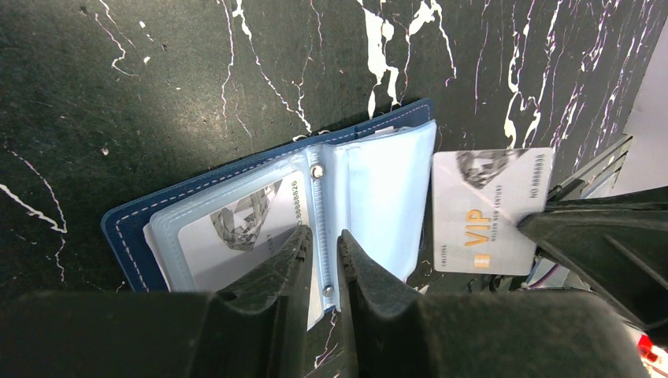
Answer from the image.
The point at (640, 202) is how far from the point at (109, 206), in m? Around 0.225 meters.
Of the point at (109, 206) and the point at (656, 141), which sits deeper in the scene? The point at (656, 141).
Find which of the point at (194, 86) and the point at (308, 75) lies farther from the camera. The point at (308, 75).
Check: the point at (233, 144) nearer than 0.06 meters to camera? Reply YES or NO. NO.
